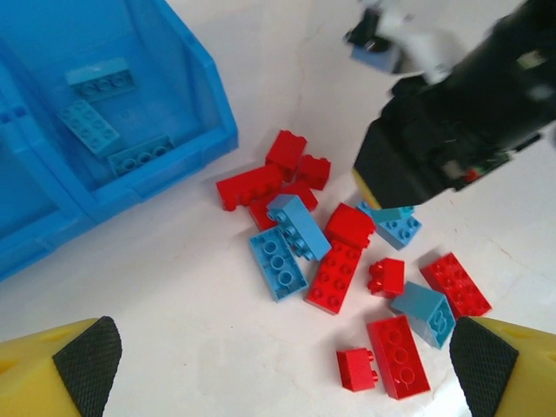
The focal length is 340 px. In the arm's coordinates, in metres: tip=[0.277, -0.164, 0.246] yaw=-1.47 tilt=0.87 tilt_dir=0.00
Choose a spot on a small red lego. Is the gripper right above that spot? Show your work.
Small red lego: pixel (358, 375)
Spot straight below the gripper: (256, 352)
Gap right in the picture ≈ 0.082 m
Gap up in the picture ≈ -0.019 m
Picture right, in the arm's axes = (cos(yaw), sin(yaw)) = (cos(-1.47), sin(-1.47)) = (0.101, -0.995)
Picture up, in the arm's axes = (-sin(yaw), cos(yaw)) = (0.995, 0.101)
Move = gap right × picture right + gap up × picture up = 0.082 × (0.101, -0.995) + (-0.019) × (0.995, 0.101) = (-0.011, -0.084) m
New position = tip + move = (0.277, -0.164) + (-0.011, -0.084) = (0.266, -0.248) m
Distance to move = √((-0.011)² + (-0.084)²) = 0.085 m
Lined up (within 0.02 m)? 0.085 ≥ 0.02, so no
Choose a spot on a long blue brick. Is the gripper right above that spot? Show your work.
Long blue brick: pixel (284, 278)
Spot straight below the gripper: (256, 352)
Gap right in the picture ≈ 0.025 m
Gap up in the picture ≈ 0.064 m
Picture right, in the arm's axes = (cos(yaw), sin(yaw)) = (cos(-1.47), sin(-1.47)) = (0.101, -0.995)
Picture up, in the arm's axes = (-sin(yaw), cos(yaw)) = (0.995, 0.101)
Move = gap right × picture right + gap up × picture up = 0.025 × (0.101, -0.995) + 0.064 × (0.995, 0.101) = (0.066, -0.018) m
New position = tip + move = (0.277, -0.164) + (0.066, -0.018) = (0.343, -0.182) m
Distance to move = √(0.066² + (-0.018)²) = 0.068 m
Lined up (within 0.02 m)? 0.068 ≥ 0.02, so no
